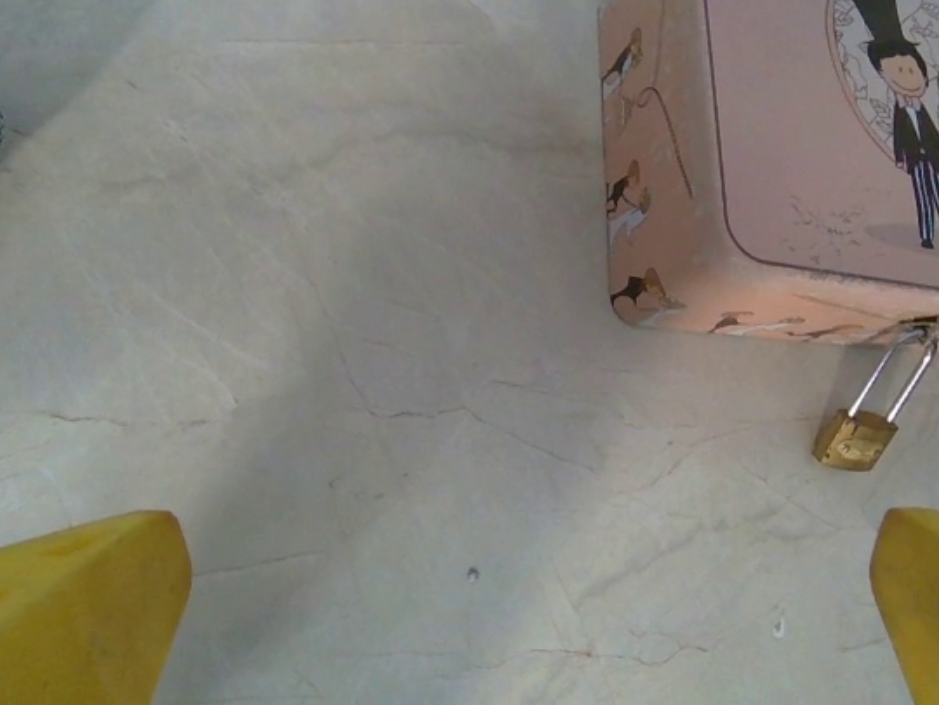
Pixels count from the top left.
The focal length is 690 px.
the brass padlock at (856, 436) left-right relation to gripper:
right
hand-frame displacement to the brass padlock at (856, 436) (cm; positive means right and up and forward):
14.7, -11.8, 17.4
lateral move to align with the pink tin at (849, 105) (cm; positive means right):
12.7
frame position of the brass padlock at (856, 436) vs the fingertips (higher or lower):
higher
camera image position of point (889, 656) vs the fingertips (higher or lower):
lower
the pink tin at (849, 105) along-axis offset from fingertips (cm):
20.1
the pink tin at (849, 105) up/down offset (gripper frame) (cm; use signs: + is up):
2.1
